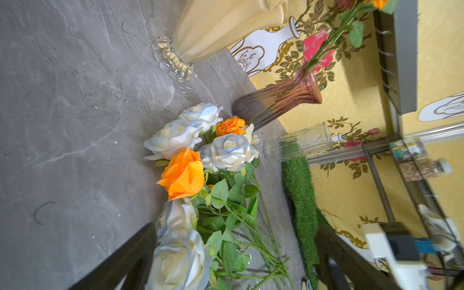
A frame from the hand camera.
What is the vector from the point where the gripper's fingertips close together to the orange marigold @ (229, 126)? Camera axes: x right, y down, z forward. Unit: millimeters. (-8, -81, 268)
position of the orange rose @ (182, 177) wrt camera, x right, y down, z forward, units millimeters? (-64, 44, 205)
